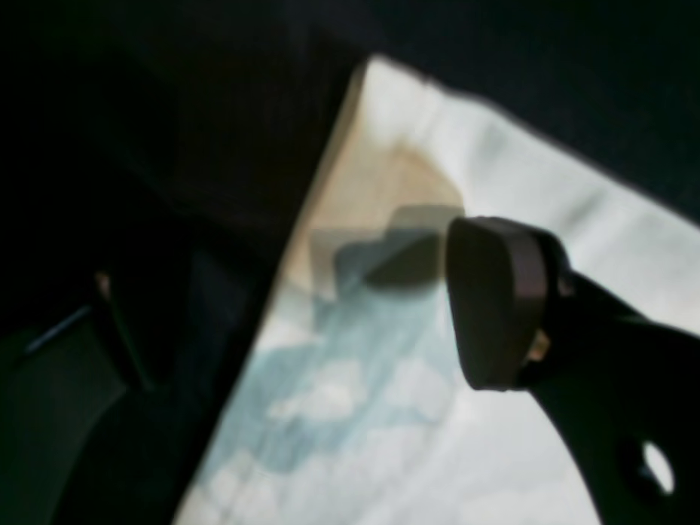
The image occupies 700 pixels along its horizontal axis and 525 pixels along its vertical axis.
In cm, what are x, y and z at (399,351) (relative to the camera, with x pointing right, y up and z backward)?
(1.4, -2.6, -12.2)

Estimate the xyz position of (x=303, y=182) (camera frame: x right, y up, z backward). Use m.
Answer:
(-0.013, 0.021, -0.109)

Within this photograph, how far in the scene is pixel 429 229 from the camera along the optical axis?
114mm

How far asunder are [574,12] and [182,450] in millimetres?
166

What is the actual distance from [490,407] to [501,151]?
76 mm

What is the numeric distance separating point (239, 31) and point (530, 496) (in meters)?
0.16

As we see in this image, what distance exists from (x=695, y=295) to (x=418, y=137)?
3.73 inches

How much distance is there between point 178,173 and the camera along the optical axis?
0.11 m

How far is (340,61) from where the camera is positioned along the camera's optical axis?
0.10 m

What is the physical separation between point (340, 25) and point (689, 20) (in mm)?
88

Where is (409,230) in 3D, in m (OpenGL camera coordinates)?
(0.016, 0.009, -0.114)

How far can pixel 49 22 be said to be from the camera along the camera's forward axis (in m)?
0.10

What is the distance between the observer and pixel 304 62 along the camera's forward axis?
10.2cm

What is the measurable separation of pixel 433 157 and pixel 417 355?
0.06 m

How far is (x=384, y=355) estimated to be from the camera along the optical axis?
0.12m

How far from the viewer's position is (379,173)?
0.11 meters

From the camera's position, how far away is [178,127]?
10.4cm

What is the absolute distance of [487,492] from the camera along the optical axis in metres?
0.14
